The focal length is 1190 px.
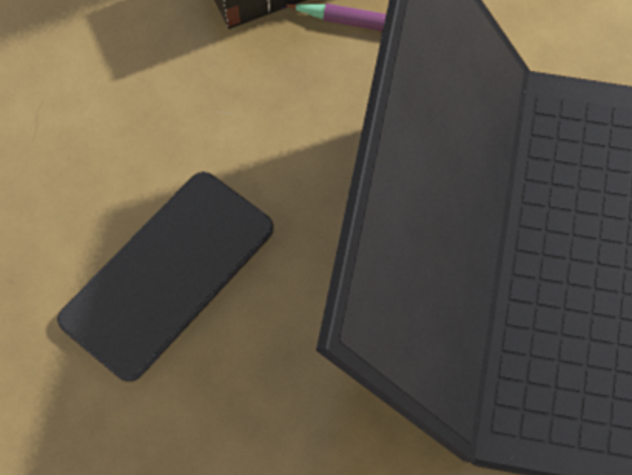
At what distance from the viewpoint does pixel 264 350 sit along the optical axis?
819 mm

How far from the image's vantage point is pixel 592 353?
79.8cm

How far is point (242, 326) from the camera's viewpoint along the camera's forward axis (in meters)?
0.83

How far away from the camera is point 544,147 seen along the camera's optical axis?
867 millimetres

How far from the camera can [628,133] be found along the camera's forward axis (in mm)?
871

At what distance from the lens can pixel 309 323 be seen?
827 mm

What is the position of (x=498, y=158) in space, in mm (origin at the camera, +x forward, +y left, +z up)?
(836, -129, 56)

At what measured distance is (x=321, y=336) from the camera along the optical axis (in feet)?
2.10

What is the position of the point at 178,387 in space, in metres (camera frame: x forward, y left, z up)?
(0.809, 0.094, -0.102)

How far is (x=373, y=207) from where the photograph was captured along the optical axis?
68.4 centimetres

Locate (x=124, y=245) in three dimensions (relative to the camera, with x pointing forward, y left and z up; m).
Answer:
(0.848, 0.137, -0.006)

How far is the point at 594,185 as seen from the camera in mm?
853
